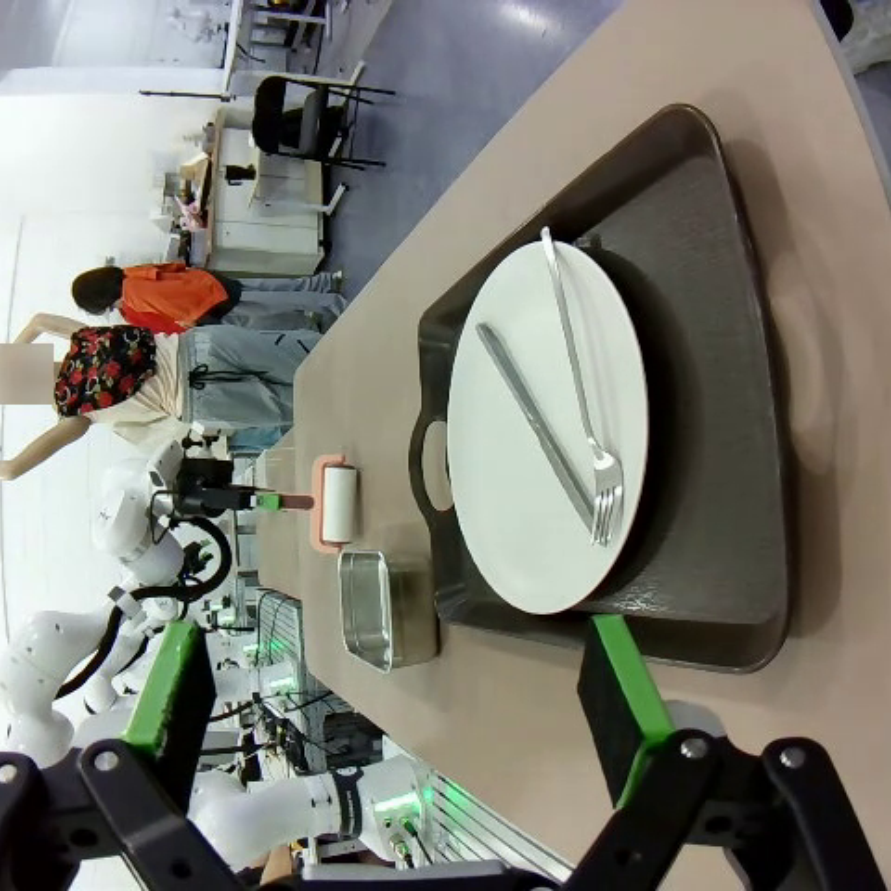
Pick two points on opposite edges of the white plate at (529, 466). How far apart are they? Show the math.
Actual size ≈ 23.3 cm
Edge pixels: (548, 271), (548, 613)
Size in the image = 613 − 271 = 342 px
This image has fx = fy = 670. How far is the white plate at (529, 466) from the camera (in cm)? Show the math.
Depth = focal length × actual size / size in the image = 670 × 23.3 / 342 = 45.6 cm
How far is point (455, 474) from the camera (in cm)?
58.0
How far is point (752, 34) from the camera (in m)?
0.276
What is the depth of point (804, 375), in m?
0.275
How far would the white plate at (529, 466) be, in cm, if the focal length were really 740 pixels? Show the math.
Depth = focal length × actual size / size in the image = 740 × 23.3 / 342 = 50.4 cm
